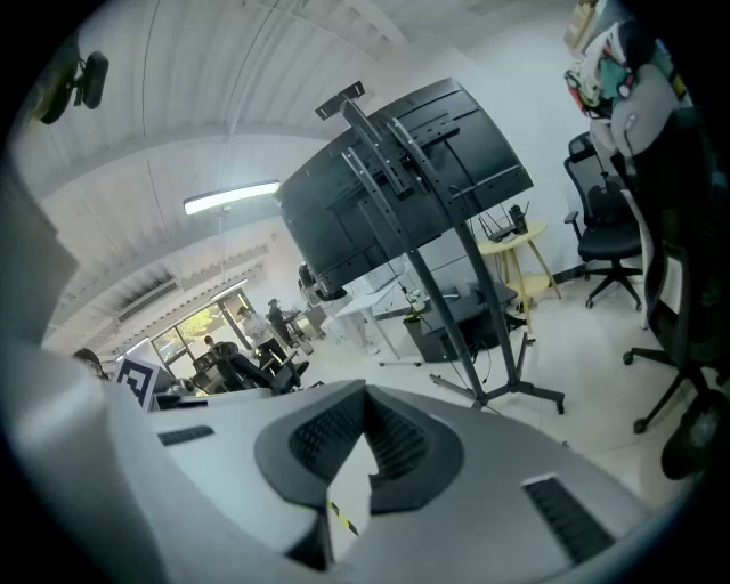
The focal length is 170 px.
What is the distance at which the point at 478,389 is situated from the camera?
29.48 inches

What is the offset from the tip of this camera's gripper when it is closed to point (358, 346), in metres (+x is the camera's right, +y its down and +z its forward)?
(-0.056, 0.766, 2.265)

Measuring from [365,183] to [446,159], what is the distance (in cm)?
38.9

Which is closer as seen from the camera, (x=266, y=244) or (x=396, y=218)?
(x=396, y=218)

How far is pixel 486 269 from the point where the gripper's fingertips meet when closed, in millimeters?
704

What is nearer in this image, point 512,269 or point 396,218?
point 396,218

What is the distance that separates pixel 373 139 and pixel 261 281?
4658 mm

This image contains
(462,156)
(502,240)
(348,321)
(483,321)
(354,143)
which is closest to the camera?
(462,156)

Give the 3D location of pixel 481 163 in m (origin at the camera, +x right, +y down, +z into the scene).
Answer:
(0.522, -0.549, 0.571)

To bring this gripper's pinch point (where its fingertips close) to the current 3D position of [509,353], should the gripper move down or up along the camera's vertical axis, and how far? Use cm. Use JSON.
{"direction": "down", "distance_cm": 26.0}

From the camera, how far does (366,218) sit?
0.753 meters

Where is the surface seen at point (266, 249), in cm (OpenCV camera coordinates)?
(-244.6, -99.1, 398.5)

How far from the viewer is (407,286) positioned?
2426 millimetres

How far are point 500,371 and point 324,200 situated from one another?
1.506m

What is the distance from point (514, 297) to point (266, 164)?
2929 millimetres

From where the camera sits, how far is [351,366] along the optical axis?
218.9 cm

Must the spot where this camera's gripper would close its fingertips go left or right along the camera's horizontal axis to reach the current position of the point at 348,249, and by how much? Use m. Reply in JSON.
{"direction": "left", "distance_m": 0.066}

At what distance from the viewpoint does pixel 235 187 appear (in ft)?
4.895

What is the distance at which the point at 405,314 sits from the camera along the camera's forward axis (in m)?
2.733

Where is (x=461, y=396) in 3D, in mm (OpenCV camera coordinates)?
(666, 734, 968)

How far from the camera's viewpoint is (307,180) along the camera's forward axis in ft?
2.650

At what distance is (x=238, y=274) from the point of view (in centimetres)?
423.5

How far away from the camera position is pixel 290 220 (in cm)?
89.9

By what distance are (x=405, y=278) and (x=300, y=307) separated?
2773 millimetres

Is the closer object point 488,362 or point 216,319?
point 488,362

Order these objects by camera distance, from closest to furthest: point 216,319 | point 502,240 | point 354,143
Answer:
point 354,143
point 502,240
point 216,319

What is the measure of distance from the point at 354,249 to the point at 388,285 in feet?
2.664
